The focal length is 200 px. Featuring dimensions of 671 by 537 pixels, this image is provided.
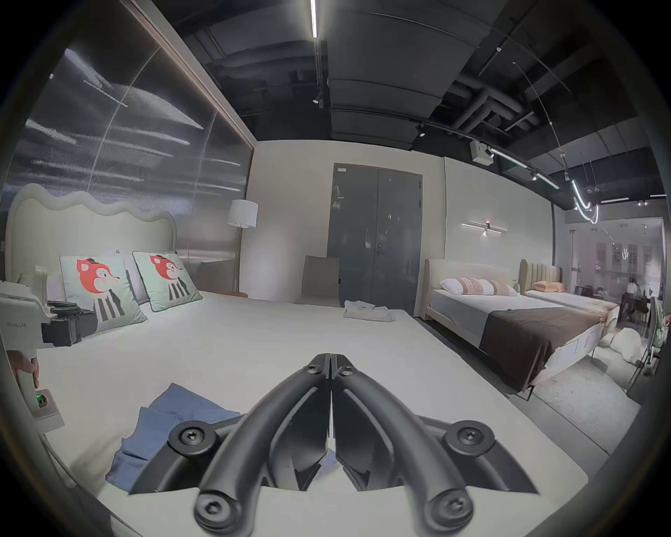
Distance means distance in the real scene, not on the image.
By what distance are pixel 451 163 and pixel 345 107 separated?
2126 mm

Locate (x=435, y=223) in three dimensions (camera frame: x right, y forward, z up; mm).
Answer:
(1635, 2922, 755)

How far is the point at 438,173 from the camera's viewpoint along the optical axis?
2875 millimetres

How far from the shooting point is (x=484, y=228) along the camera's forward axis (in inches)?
113.49

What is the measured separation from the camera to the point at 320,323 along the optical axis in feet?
3.314

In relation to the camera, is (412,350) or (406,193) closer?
(412,350)

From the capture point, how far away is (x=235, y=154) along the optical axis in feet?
7.636

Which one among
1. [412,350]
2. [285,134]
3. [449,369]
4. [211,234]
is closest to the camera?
[449,369]

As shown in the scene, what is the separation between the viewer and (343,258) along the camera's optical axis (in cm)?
294.8

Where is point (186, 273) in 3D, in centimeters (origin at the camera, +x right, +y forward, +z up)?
(-102.7, 111.8, -3.0)

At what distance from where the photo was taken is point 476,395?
1.328ft

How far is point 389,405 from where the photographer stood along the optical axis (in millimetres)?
63

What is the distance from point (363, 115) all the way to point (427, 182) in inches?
59.10

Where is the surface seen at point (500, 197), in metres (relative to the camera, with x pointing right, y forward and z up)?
(3.239, 2.855, 1.420)

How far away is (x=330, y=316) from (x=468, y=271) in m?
2.671

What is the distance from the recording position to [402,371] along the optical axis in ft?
1.880

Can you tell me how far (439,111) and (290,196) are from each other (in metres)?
3.117

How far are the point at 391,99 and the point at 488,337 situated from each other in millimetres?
2732

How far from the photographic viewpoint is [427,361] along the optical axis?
639 millimetres

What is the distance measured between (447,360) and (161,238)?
205.2cm

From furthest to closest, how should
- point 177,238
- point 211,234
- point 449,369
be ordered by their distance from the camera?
point 211,234, point 177,238, point 449,369

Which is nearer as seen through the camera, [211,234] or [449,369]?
[449,369]
